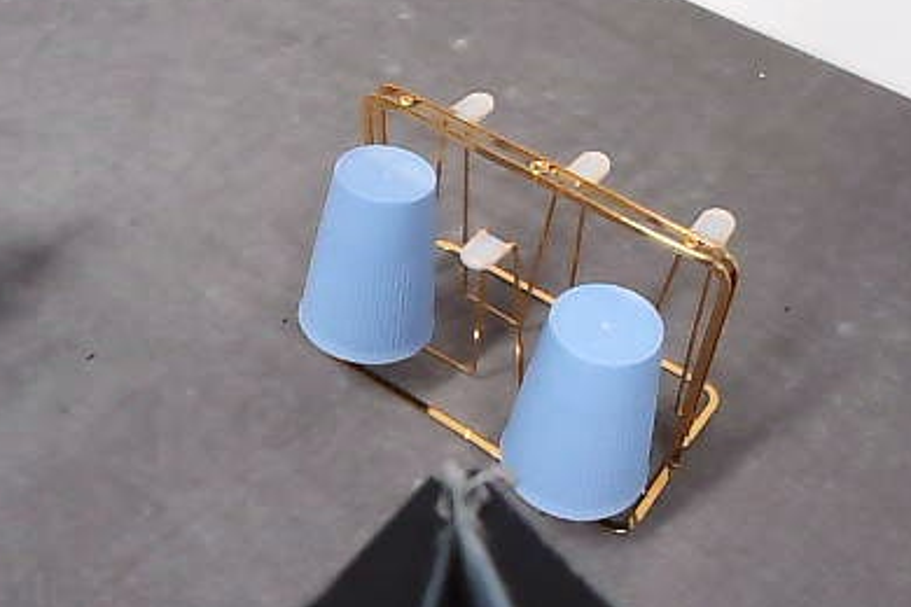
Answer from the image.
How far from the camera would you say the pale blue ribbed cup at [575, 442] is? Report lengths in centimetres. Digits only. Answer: 51.7
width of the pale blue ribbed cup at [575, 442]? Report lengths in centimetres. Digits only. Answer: 6.8
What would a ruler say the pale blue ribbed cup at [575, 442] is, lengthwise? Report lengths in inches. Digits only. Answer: 4.9
